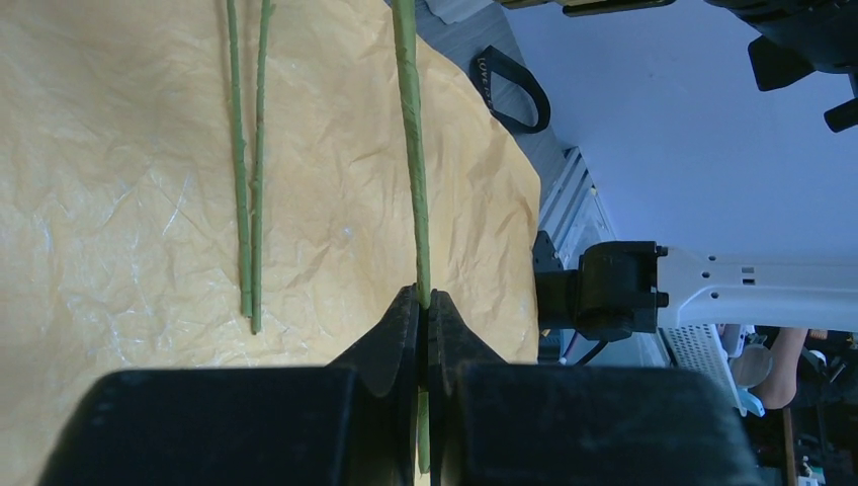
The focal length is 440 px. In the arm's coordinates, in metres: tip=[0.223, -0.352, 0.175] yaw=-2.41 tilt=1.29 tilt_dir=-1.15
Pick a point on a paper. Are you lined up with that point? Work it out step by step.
Paper: pixel (120, 260)
Spot straight below the gripper: (224, 328)
Offset right in the picture ≈ -0.057 m
Offset up in the picture ≈ 0.030 m
Picture right, in the arm's axes = (cos(yaw), sin(yaw)) = (cos(-2.41), sin(-2.41)) = (-0.744, -0.668)
Picture up, in the arm's axes = (-sin(yaw), cos(yaw)) = (0.668, -0.744)
Move = offset right * picture right + offset up * picture up = -0.057 * (-0.744, -0.668) + 0.030 * (0.668, -0.744) = (0.062, 0.016) m
Goal = tip + move = (0.223, -0.352) + (0.062, 0.016) = (0.285, -0.336) m
Length of the move = sqrt(0.062^2 + 0.016^2) = 0.064 m
Lined up (within 0.02 m)? 0.064 >= 0.02, so no
